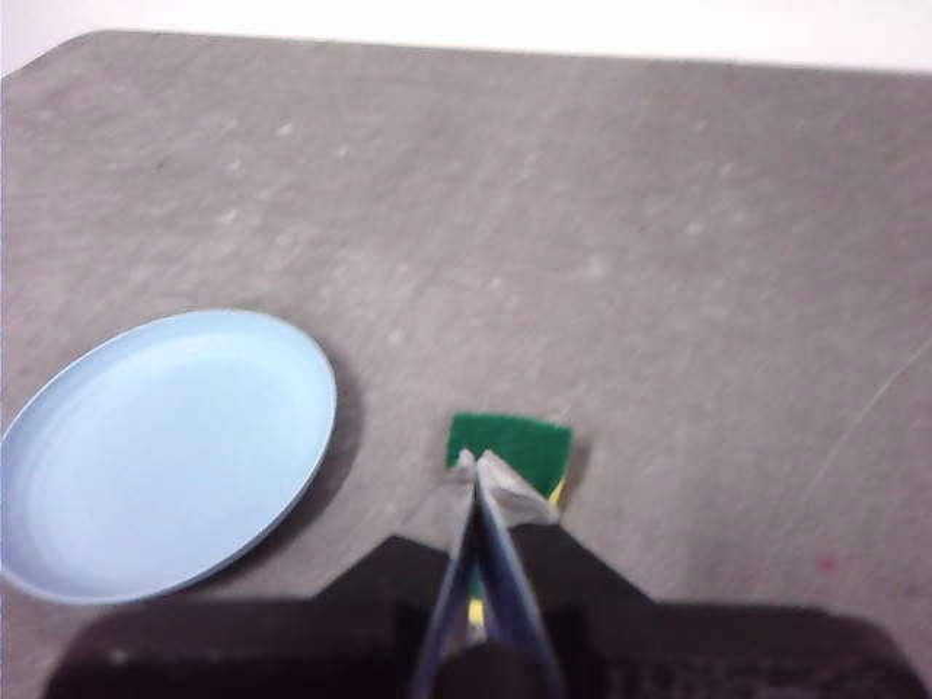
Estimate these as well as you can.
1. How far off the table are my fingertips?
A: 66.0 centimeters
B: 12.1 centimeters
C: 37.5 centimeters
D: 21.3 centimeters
D
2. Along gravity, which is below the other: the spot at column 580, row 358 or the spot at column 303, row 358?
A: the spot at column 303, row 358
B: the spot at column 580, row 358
B
